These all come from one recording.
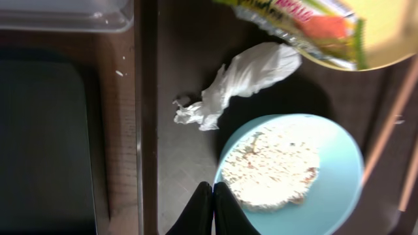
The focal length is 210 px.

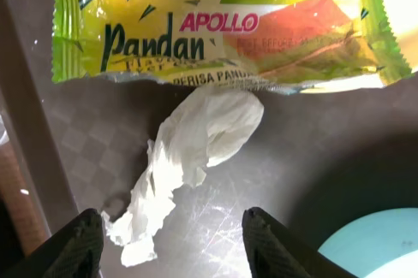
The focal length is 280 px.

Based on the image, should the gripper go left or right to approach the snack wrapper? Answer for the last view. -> right
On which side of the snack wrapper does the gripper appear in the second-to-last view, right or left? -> left
